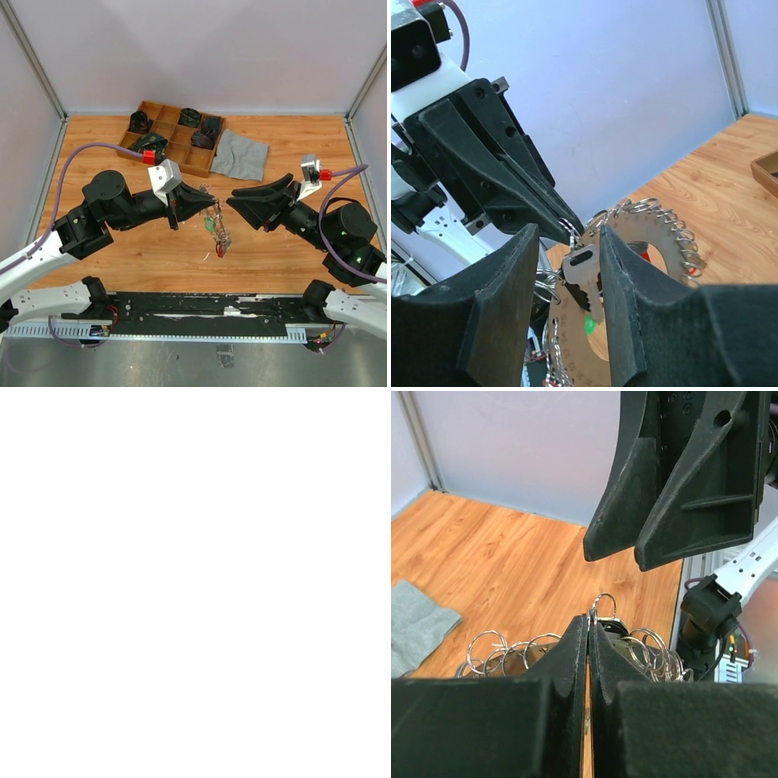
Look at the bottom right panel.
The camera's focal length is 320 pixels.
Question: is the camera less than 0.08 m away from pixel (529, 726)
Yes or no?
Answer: yes

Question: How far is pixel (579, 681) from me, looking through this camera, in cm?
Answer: approx. 8.1 cm

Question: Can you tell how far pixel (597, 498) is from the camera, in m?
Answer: approx. 0.805 m

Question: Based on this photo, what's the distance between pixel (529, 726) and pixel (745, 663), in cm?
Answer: approx. 61.9 cm

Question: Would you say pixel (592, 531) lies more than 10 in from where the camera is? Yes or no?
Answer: no

